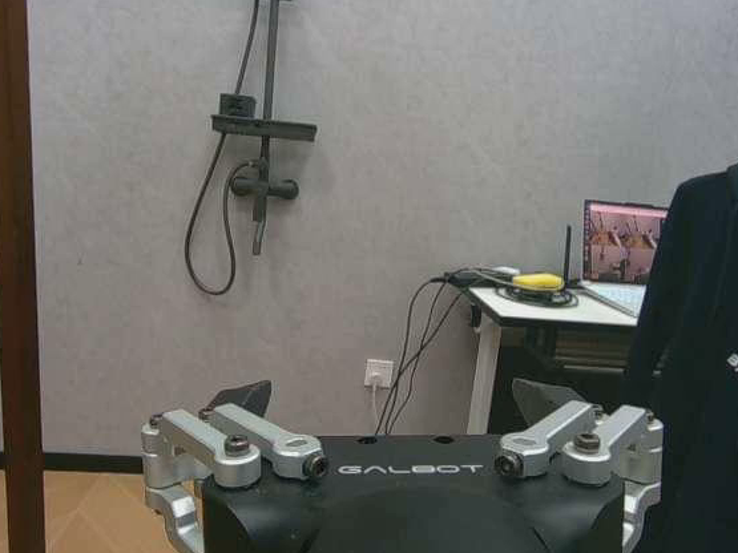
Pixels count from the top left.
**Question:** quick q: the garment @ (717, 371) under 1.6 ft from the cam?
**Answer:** No

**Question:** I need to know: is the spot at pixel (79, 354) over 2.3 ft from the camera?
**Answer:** Yes

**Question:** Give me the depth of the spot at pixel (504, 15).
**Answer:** 4.9 ft

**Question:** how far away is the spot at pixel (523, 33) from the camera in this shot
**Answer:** 4.9 ft

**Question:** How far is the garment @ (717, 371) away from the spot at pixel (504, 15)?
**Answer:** 3.9 ft

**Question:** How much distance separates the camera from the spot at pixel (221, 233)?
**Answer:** 5.1 ft

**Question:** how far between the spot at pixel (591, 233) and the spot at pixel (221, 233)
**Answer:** 3.4 ft

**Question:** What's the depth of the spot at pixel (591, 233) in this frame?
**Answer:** 4.7 ft

